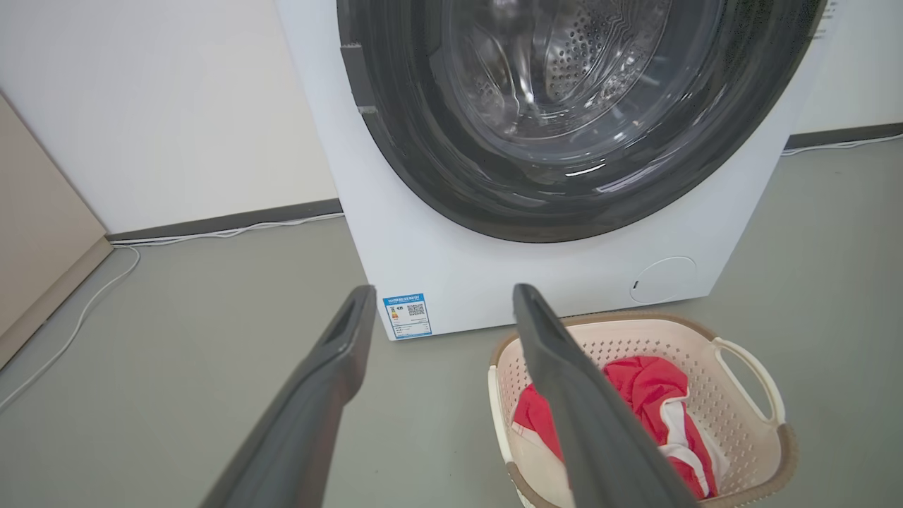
Would tapping the basket near column 616, row 336 from the right move it closer to the middle of the image? Answer: yes
To drag the garment near column 647, row 379 toward the centre of the photo, which way should it be pulled, left or right? Answer: left
If we cropped this photo down to only its right half, would the white side handle still be in it? Answer: yes
Would shifting the white side handle a little to the left in the picture bring it closer to the white washer near column 572, row 180 there? Answer: yes
With pixel rows counted downward from the top edge, which has the smaller row number, the white washer near column 572, row 180 or the white side handle? Answer: the white washer
Once the picture is rotated 180 degrees, which would have the smaller top-origin y pixel value, the white washer near column 572, row 180 or the white side handle? Answer: the white side handle
